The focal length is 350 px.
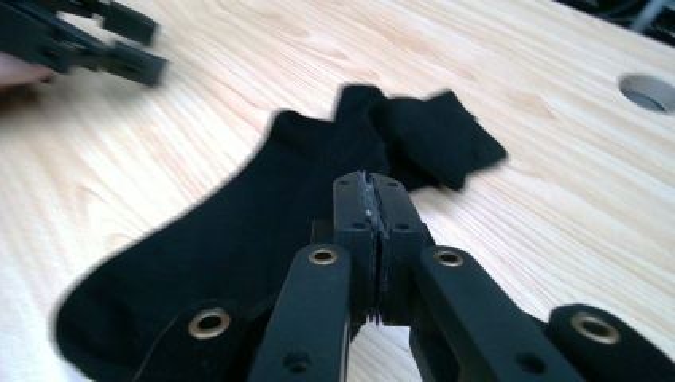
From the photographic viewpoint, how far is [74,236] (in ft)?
0.658

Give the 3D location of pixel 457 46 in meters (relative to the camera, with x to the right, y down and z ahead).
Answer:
(0.112, -0.133, 0.318)

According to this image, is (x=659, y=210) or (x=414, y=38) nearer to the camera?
(x=659, y=210)

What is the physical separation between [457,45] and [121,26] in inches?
11.53

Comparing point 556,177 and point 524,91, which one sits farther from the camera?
point 524,91

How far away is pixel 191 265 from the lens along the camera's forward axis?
0.626 feet

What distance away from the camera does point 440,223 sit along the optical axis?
0.210 metres

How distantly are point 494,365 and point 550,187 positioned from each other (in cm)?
21.9

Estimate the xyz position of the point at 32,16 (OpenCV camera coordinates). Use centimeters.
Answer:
(-18.5, -10.6, 21.0)

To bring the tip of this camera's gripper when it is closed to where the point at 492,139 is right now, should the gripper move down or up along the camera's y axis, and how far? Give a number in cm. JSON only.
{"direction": "up", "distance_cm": 4.3}

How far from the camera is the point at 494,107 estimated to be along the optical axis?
0.272 metres

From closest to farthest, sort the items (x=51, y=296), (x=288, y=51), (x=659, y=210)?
1. (x=51, y=296)
2. (x=659, y=210)
3. (x=288, y=51)

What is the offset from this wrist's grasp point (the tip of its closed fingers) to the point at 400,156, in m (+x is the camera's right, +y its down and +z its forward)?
(0.033, -0.029, 0.116)

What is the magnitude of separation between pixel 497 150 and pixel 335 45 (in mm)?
171

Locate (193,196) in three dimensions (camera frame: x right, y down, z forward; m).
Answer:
(-0.091, 0.004, 0.219)

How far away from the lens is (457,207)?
217 millimetres

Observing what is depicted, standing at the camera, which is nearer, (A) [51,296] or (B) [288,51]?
(A) [51,296]

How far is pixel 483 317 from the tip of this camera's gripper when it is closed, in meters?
0.060

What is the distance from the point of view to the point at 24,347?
0.166m

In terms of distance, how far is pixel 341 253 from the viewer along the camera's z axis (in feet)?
0.241

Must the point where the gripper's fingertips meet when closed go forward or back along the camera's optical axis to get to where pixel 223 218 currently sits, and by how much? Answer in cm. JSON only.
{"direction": "forward", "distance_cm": 9.5}

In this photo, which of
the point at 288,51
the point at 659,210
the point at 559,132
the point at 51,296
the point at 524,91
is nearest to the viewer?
the point at 51,296

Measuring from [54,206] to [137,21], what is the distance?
0.170 meters

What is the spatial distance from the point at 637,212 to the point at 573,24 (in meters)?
0.227

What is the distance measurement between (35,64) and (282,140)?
0.171 metres

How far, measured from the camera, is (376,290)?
8.6cm

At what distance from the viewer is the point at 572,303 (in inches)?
7.26
